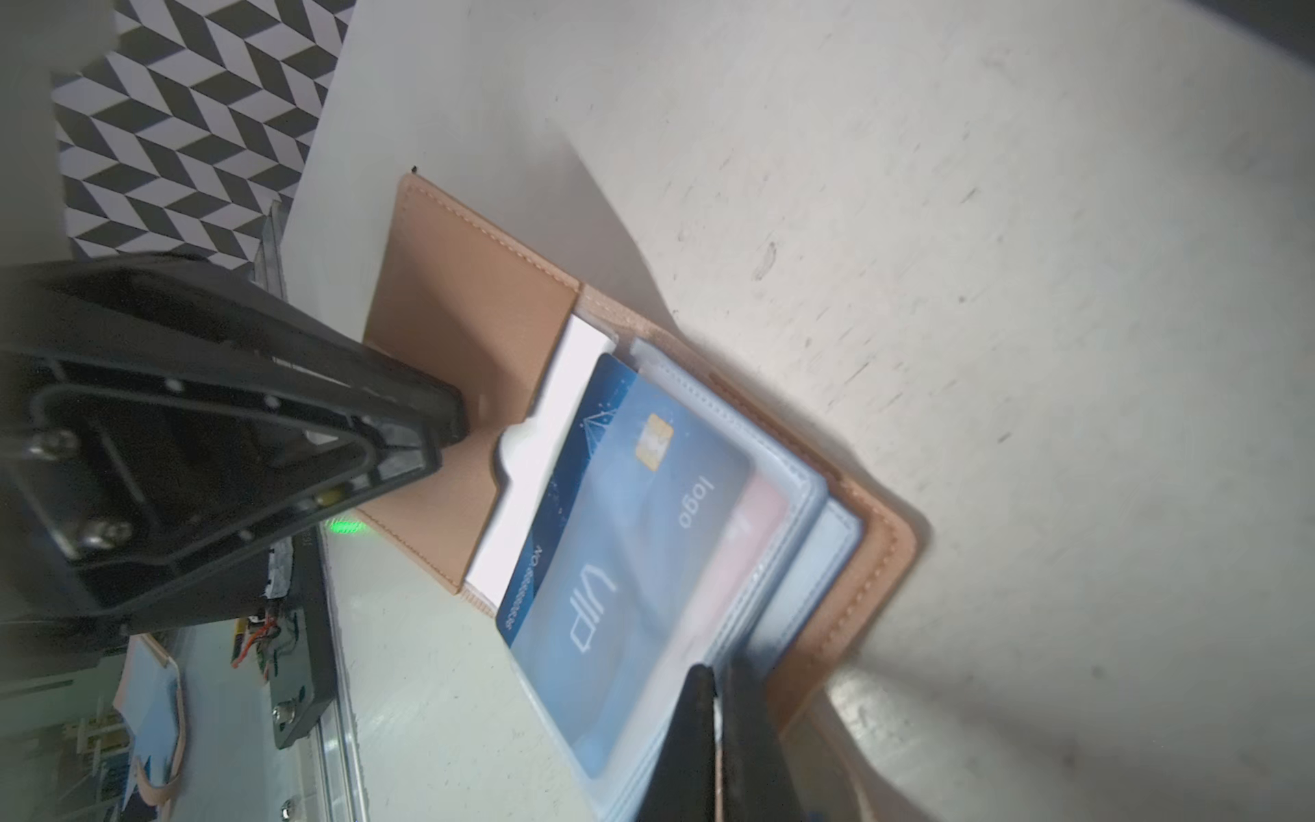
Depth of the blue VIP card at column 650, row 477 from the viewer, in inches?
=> around 4.1 inches
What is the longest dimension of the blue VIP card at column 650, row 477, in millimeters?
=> around 84 millimeters
